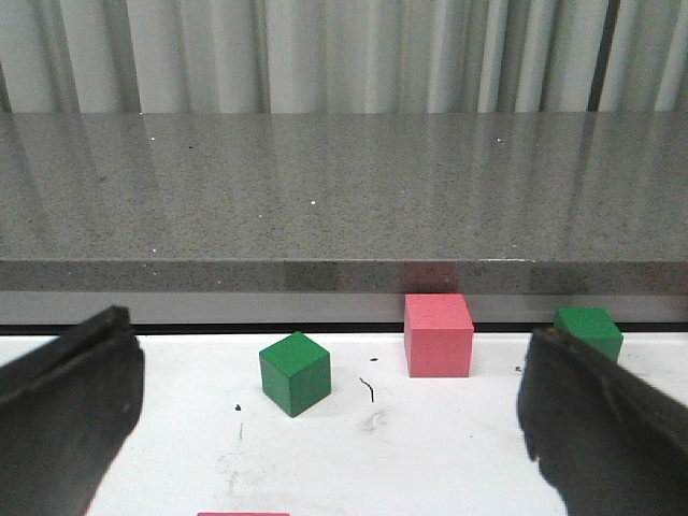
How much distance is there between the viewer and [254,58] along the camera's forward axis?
3.553 feet

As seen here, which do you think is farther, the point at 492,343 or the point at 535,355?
the point at 492,343

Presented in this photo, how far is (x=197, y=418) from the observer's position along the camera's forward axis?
1.581ft

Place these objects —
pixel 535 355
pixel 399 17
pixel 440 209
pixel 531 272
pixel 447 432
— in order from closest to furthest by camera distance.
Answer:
pixel 535 355 < pixel 447 432 < pixel 531 272 < pixel 440 209 < pixel 399 17

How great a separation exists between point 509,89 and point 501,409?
2.605 feet

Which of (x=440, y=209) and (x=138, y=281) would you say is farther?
(x=440, y=209)

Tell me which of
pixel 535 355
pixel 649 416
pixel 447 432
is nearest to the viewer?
pixel 649 416

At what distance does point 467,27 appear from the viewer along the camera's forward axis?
1.044m

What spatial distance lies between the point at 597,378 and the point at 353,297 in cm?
49.7

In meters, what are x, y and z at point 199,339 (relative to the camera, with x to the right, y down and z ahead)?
(-0.161, 0.116, 0.585)

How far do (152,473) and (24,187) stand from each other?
19.43 inches

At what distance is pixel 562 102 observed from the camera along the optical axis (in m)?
1.096

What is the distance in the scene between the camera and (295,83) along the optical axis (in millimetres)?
1065

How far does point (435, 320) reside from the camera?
50.9cm

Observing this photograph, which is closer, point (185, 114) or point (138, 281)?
point (138, 281)

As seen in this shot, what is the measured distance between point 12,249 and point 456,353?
1.583ft

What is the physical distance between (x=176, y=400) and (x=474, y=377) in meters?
0.289

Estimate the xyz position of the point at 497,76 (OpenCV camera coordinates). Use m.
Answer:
(0.308, -0.318, 1.073)

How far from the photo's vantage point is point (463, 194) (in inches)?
27.65

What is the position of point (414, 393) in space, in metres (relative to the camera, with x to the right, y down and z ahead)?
(0.067, 0.153, 0.507)

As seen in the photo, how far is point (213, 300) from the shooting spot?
57.8cm

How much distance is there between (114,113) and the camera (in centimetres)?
112.8

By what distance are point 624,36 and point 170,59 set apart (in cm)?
89.5
